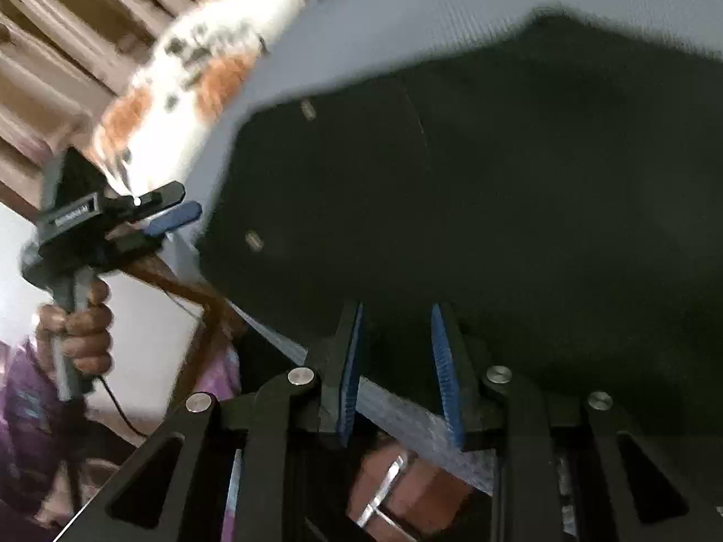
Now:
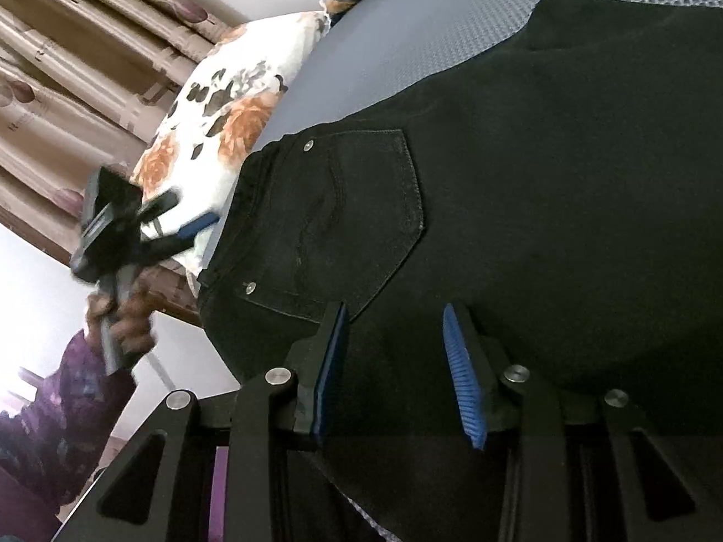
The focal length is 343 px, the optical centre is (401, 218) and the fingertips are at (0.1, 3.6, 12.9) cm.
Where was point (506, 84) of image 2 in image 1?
[501, 80]
